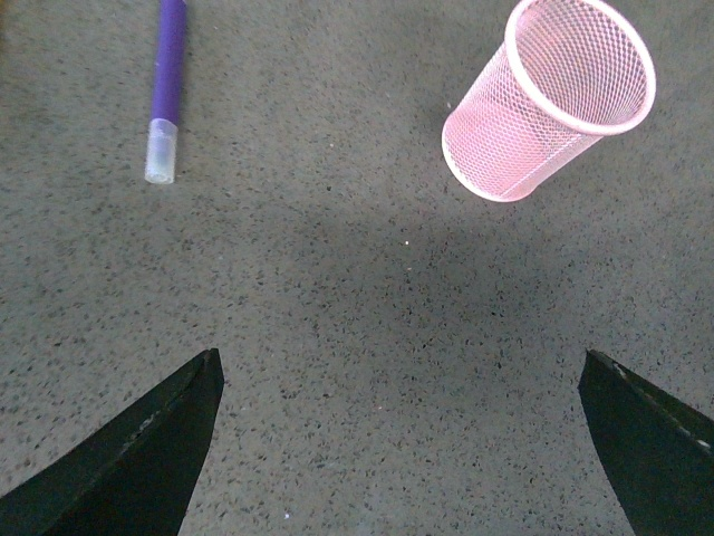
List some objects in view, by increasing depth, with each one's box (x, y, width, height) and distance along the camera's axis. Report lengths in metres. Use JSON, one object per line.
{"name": "purple marker", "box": [145, 0, 41, 184], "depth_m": 0.251}
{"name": "pink mesh pen holder", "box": [442, 0, 214, 202], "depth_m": 0.280}

